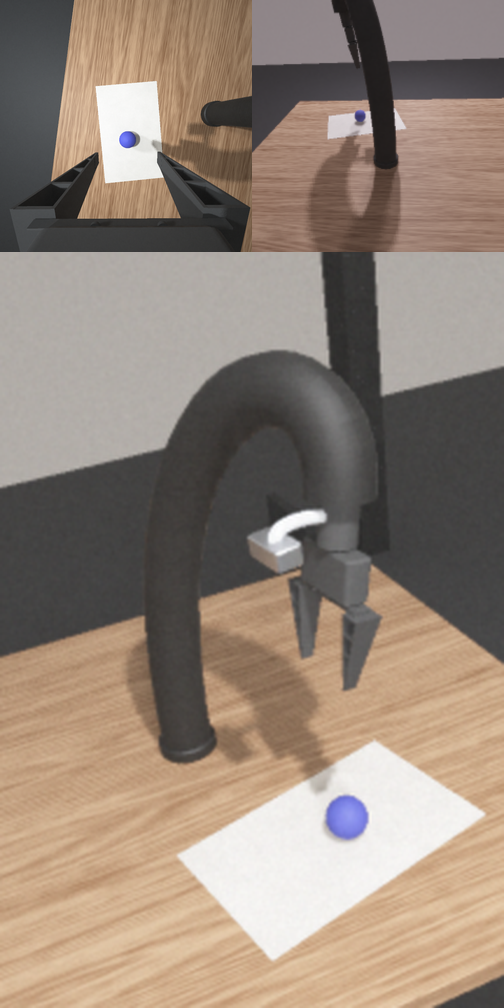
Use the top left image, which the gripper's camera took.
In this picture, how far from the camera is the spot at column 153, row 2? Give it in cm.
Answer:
40.9 centimetres
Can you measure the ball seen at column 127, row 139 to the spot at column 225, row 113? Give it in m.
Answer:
0.282 metres
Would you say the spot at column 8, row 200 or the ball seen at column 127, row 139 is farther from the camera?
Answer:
the spot at column 8, row 200
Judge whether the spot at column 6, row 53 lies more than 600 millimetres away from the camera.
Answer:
yes
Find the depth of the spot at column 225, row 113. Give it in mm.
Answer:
324 millimetres
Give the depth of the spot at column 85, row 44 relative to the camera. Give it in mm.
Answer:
410 millimetres
